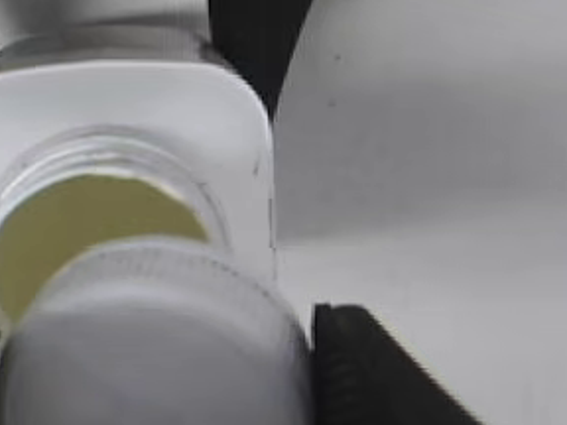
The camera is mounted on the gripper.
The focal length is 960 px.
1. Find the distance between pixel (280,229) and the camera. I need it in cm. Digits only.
25.1
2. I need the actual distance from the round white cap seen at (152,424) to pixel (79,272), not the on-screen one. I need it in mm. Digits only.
19
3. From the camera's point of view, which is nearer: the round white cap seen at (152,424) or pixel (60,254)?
round white cap seen at (152,424)
